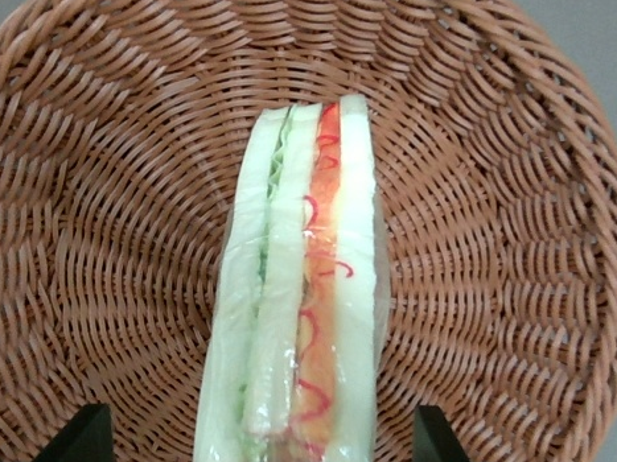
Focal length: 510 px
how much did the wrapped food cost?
can't tell from the photo
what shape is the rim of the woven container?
it's curved and looks round.
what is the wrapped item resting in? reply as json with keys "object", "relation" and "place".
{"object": "wrapped sandwich", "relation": "in", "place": "wicker basket"}
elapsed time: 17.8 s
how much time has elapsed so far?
17.8 seconds have elapsed.
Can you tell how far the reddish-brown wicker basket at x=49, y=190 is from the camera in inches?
9.3 in.
